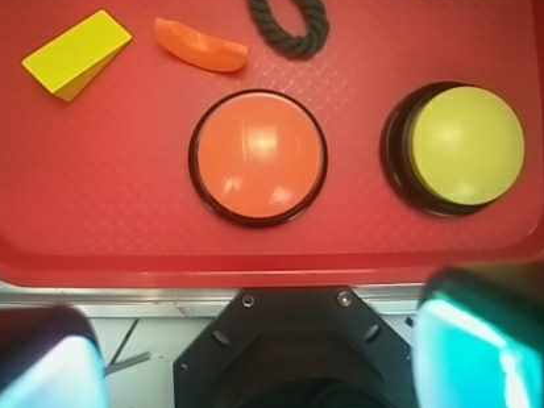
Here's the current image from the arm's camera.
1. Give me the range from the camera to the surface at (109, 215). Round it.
About 28 cm.
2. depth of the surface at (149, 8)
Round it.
28 cm.
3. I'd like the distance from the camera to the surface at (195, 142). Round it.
Its depth is about 26 cm.
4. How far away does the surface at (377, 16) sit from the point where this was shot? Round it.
I'd estimate 28 cm.
